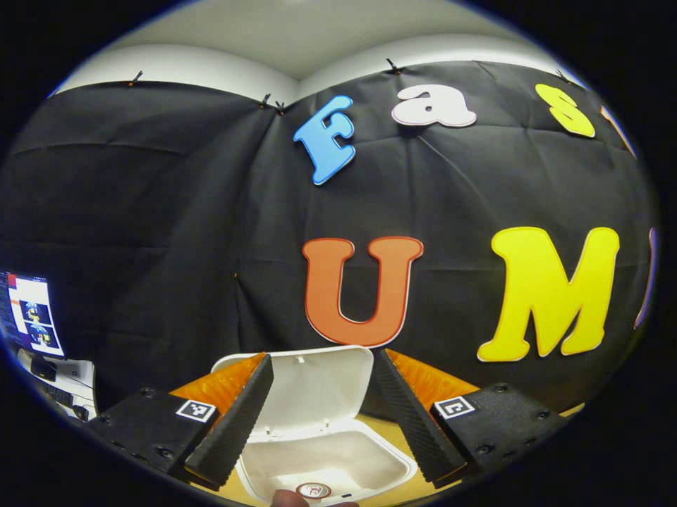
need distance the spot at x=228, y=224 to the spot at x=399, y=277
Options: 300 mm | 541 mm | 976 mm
541 mm
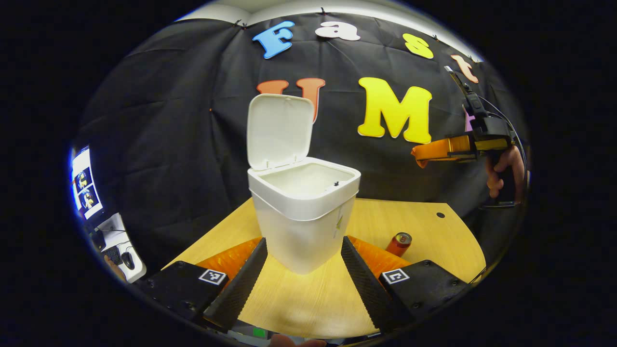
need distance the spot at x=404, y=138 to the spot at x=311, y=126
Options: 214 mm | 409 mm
409 mm
